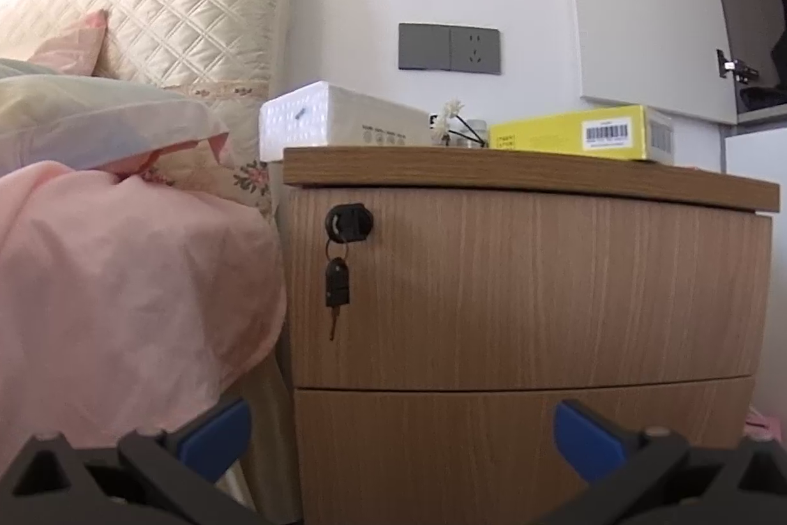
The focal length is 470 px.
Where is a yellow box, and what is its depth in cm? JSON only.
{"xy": [629, 133], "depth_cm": 29.3}
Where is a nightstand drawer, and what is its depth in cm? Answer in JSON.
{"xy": [477, 289], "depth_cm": 32.1}
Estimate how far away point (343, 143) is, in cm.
34.3
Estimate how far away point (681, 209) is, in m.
0.310
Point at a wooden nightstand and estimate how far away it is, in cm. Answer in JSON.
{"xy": [512, 283], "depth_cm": 32.0}
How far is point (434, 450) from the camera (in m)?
0.340
